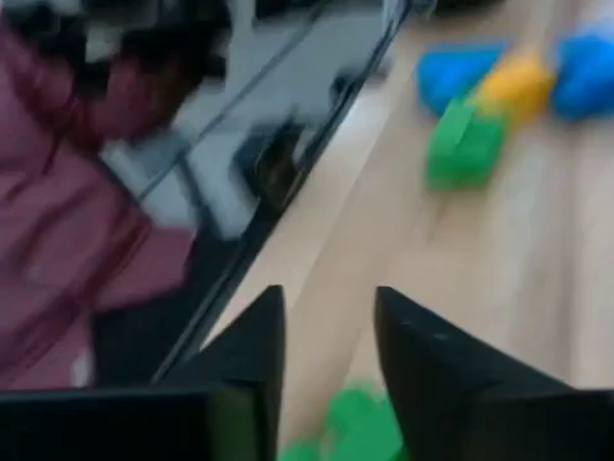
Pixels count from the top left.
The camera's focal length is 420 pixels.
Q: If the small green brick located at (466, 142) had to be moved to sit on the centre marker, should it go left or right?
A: left
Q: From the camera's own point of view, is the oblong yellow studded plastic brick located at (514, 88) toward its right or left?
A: right
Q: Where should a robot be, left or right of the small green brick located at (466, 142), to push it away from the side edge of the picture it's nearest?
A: right
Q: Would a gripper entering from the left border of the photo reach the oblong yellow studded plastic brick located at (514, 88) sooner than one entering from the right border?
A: no
